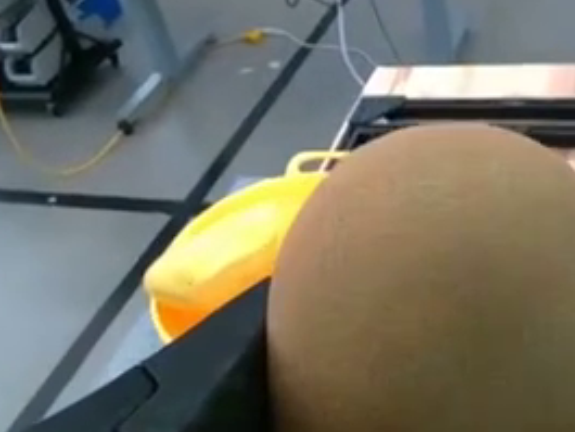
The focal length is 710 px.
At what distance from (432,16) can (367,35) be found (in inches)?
20.55

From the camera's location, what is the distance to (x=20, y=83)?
3.01 metres

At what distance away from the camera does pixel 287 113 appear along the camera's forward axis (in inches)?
103.95

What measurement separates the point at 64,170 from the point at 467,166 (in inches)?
110.02

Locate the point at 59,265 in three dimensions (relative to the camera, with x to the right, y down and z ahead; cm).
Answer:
(-69.1, 15.2, 229.8)

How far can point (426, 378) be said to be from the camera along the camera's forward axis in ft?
0.23

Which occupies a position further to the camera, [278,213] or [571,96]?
[571,96]

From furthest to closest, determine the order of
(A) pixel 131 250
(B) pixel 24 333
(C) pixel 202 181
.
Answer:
(C) pixel 202 181 → (A) pixel 131 250 → (B) pixel 24 333

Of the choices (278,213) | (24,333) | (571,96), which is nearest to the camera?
(278,213)

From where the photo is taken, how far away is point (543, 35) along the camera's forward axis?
2.59 metres

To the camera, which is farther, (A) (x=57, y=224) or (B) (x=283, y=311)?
(A) (x=57, y=224)

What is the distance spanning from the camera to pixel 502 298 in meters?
0.07

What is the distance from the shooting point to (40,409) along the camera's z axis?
1858 millimetres

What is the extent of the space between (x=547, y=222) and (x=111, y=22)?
3616 mm

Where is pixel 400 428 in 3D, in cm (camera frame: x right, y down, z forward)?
(1.1, 2.1, 7.0)

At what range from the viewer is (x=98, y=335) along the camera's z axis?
2.00m

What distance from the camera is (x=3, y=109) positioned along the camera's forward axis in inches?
126.81

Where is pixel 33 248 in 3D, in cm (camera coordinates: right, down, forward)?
(-80.2, 10.2, 239.8)

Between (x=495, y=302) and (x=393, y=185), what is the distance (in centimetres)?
1.6

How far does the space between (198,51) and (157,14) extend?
0.30 m

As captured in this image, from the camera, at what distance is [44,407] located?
73.20 inches

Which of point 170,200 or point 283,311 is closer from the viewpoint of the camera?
point 283,311

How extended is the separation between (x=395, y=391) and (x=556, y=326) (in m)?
0.02
